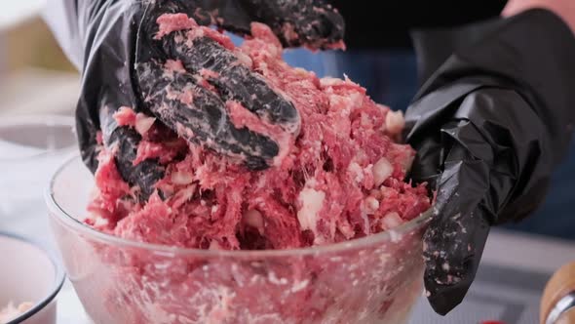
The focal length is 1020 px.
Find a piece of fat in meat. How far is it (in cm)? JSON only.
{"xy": [310, 208], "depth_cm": 59.6}
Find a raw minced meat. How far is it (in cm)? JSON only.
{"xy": [283, 193], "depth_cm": 60.5}
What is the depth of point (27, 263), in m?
0.697
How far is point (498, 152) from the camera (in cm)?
67.4
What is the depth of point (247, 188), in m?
0.604
